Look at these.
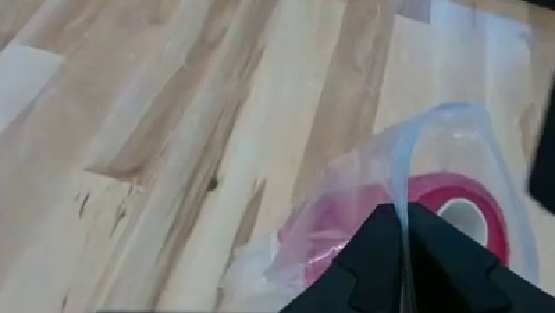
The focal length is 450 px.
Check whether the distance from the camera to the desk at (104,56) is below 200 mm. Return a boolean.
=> false
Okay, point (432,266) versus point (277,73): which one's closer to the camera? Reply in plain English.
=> Point (432,266) sits closer.
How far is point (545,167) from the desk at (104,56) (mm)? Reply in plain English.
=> I'd say 313 mm.
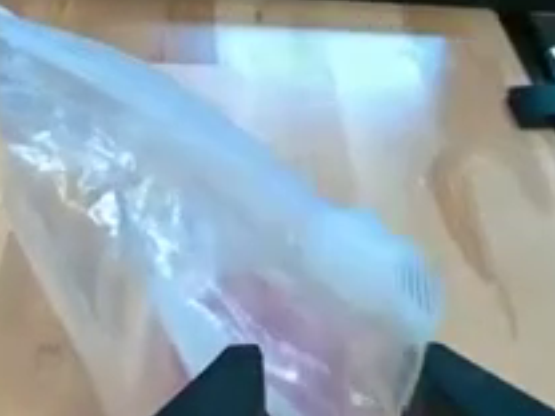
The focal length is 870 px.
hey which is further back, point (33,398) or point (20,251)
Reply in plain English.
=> Point (20,251), by depth.
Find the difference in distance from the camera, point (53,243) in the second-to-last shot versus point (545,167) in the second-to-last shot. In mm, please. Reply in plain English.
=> Close to 162 mm.
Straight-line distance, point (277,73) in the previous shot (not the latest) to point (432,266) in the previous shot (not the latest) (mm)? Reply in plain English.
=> Best guess: 294 mm.
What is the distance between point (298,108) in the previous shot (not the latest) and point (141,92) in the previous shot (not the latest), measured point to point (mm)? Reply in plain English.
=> Roughly 111 mm.
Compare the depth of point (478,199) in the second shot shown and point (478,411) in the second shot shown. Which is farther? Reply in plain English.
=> Point (478,199) in the second shot shown is deeper.
